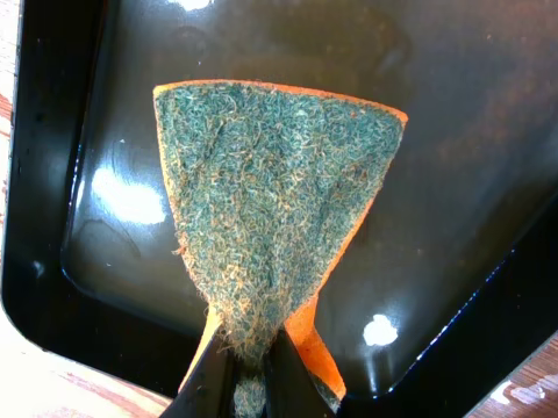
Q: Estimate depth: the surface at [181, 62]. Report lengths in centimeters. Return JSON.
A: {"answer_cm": 13.4}
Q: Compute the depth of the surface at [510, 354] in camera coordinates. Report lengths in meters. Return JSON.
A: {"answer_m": 0.136}
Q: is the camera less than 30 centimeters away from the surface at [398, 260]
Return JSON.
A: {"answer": true}
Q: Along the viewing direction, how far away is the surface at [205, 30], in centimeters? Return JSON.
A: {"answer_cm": 12.9}
